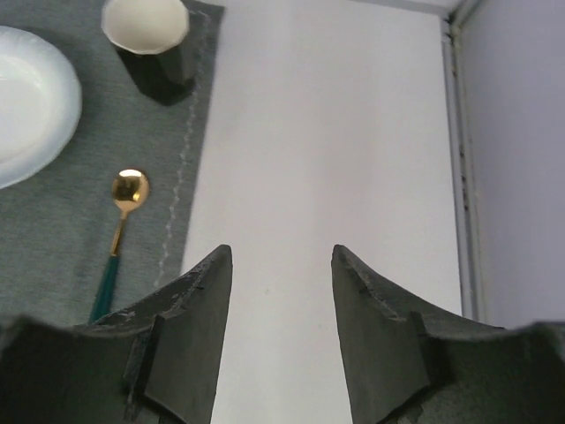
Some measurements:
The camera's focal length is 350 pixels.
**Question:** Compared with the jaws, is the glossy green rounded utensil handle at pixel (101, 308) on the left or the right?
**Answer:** left

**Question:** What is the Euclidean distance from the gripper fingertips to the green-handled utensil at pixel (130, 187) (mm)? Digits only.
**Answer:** 309

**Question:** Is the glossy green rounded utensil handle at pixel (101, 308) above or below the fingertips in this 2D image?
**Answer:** below

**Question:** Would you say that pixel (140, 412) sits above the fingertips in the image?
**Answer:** no

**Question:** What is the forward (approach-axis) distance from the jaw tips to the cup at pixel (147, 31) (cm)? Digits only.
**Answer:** 29.6

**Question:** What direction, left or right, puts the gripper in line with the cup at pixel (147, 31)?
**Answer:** left

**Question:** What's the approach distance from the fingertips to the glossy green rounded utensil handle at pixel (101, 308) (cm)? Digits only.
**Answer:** 6.7

